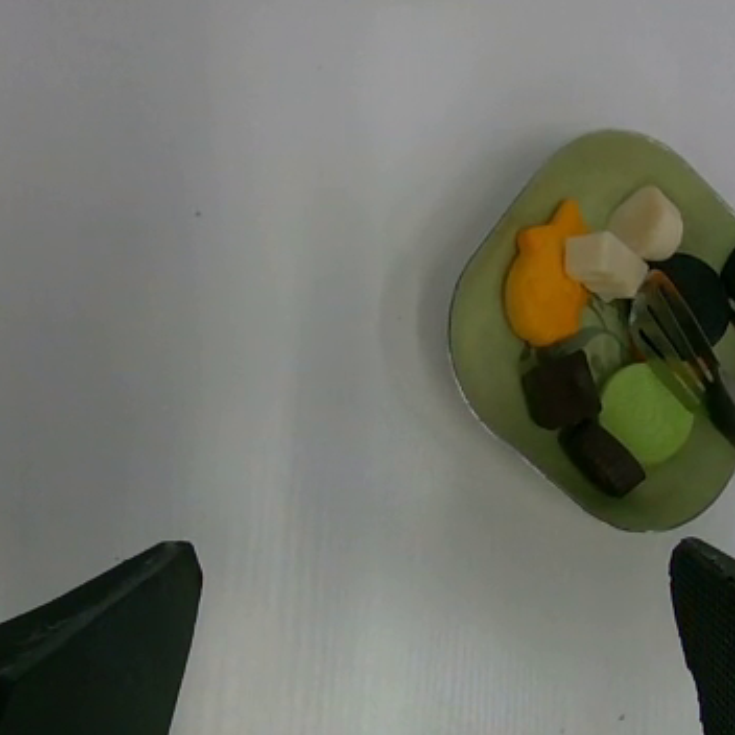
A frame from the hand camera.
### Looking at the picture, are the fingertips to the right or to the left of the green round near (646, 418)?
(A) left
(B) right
(A)

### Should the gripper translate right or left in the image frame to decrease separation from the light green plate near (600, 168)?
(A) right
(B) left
(A)

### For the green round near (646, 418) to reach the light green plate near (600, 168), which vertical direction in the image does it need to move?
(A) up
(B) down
(A)

